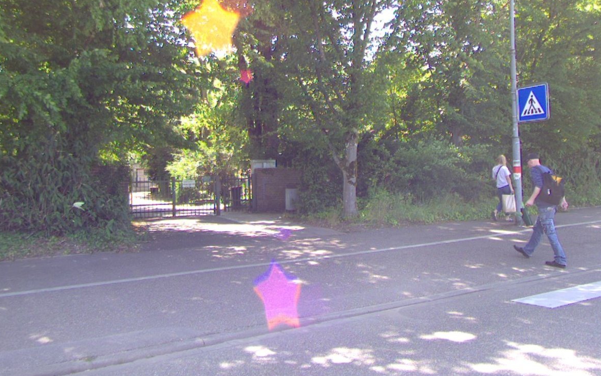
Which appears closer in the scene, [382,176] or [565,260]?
[565,260]

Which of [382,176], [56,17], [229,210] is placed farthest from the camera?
[229,210]

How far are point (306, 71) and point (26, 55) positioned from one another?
7.16 metres

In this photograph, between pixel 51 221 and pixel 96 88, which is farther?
pixel 96 88

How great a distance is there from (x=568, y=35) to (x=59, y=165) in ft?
52.7

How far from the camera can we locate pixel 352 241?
967cm

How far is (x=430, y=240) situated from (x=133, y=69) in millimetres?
6341

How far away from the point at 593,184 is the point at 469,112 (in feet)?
19.0

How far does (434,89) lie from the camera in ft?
51.1

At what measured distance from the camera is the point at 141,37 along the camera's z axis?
8.36 m

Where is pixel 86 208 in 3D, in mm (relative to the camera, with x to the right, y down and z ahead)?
(-4004, 376, 9244)

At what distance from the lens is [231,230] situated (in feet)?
36.3

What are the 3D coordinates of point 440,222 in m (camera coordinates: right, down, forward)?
(3.20, 0.74, 11.96)

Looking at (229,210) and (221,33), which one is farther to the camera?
(229,210)

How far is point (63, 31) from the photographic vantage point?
10.4 m

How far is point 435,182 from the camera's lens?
1438cm

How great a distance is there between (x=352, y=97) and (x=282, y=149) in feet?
27.6

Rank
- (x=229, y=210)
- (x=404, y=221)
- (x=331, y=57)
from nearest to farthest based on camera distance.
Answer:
(x=404, y=221), (x=331, y=57), (x=229, y=210)

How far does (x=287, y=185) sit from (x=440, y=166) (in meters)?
4.30

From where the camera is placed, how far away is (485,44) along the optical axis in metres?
15.2

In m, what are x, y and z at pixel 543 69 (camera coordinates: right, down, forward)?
(8.25, -3.91, 17.67)

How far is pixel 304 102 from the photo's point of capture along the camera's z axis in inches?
503

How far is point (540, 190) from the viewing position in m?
8.34
